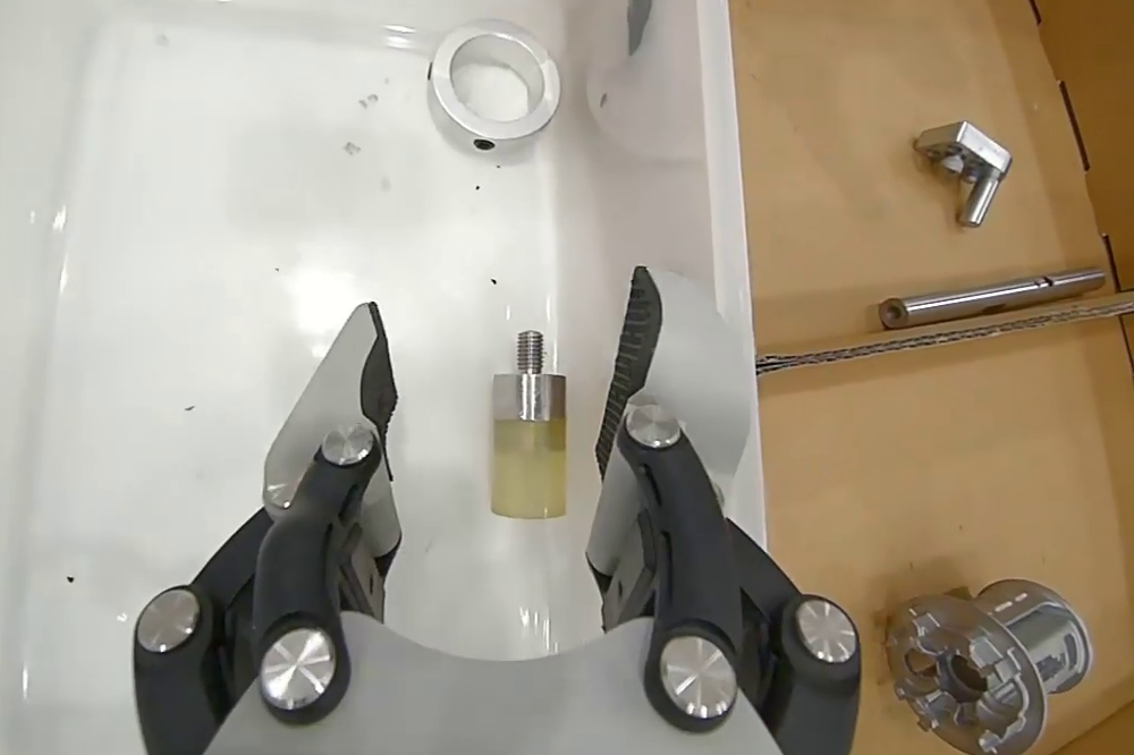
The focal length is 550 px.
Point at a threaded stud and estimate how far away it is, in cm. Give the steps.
Pixel: (530, 444)
Edge pixels: (528, 331), (528, 519)
Size in pixels = 519 - 331 = 188 px
Physical size ≈ 6.0 cm
Depth = focal length · physical size / size in pixels = 550 · 6.0 / 188 = 17.6 cm
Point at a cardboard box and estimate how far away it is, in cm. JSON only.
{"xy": [962, 457], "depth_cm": 24.2}
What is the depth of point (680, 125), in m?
0.132
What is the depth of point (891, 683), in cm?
21.4
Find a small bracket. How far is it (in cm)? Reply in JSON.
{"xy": [967, 163], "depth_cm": 25.2}
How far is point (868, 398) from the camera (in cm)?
23.3
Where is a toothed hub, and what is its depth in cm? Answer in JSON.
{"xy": [991, 666], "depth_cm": 17.5}
